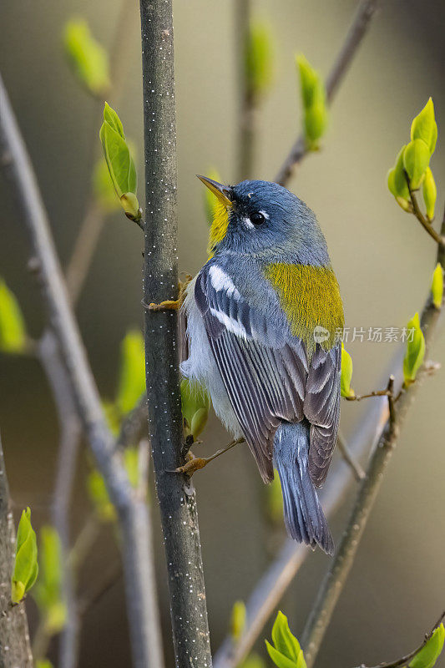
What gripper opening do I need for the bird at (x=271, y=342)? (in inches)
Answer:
1.6
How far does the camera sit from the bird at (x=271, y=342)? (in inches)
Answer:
11.9
